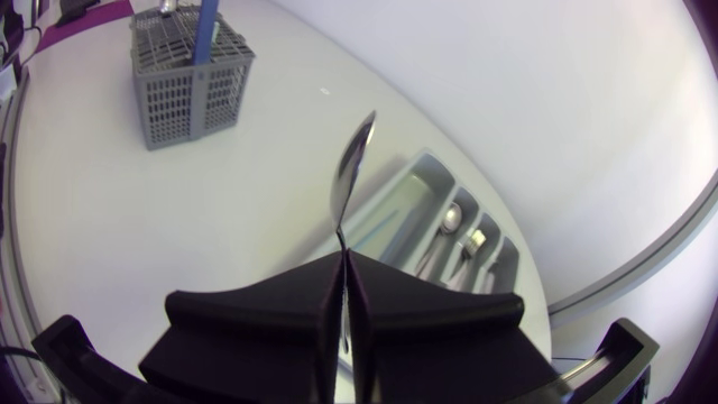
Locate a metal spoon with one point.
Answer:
(350, 168)

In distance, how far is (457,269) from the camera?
0.370 metres

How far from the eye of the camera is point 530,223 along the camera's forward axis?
0.624 meters

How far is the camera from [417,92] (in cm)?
67.5

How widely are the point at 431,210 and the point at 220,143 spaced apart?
334mm

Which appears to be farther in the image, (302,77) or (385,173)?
(302,77)

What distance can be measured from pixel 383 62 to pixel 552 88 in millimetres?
489

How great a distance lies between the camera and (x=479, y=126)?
61.4cm

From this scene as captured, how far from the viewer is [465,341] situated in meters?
0.040

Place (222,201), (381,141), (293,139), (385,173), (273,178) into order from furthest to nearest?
(381,141)
(385,173)
(293,139)
(273,178)
(222,201)

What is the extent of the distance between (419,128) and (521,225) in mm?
437

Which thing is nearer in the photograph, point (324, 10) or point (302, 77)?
point (302, 77)

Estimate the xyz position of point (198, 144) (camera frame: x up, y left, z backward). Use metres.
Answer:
(0.060, 0.203, -0.297)

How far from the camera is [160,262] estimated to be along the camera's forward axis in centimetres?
19.9

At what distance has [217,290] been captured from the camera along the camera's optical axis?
0.216 meters

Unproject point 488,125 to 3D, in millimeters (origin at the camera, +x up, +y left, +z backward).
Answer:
(172, -375, -597)

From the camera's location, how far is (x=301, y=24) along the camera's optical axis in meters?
0.724

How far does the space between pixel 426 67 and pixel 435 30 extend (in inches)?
4.42
